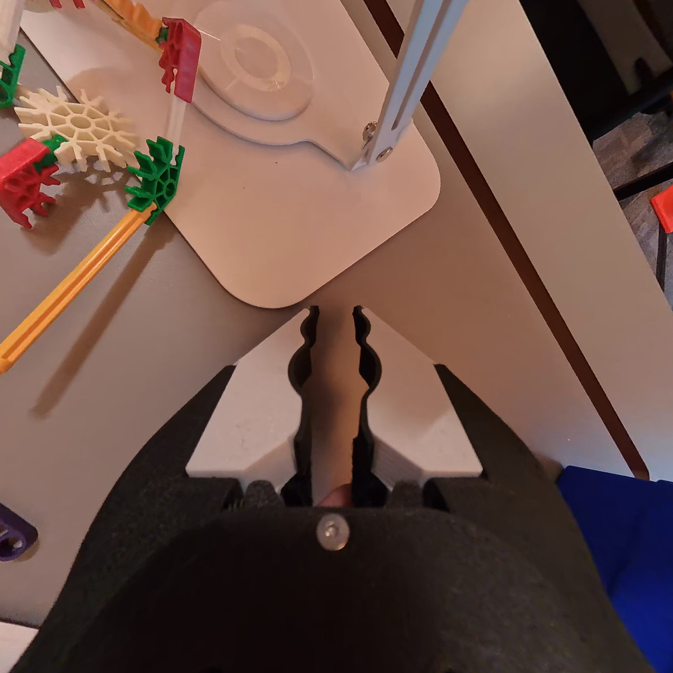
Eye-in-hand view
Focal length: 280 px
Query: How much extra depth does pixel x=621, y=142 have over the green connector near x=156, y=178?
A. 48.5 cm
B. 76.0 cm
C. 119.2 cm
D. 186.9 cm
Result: D. 186.9 cm
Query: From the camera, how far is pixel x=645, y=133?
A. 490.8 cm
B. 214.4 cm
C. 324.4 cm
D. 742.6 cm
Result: B. 214.4 cm
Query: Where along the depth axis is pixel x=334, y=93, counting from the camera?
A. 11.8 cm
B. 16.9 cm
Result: B. 16.9 cm
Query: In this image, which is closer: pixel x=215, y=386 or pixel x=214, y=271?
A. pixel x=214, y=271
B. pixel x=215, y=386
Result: B. pixel x=215, y=386
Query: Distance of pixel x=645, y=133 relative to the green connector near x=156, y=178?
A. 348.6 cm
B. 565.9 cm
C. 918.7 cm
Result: A. 348.6 cm
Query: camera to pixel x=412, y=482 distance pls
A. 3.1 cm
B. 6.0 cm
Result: B. 6.0 cm
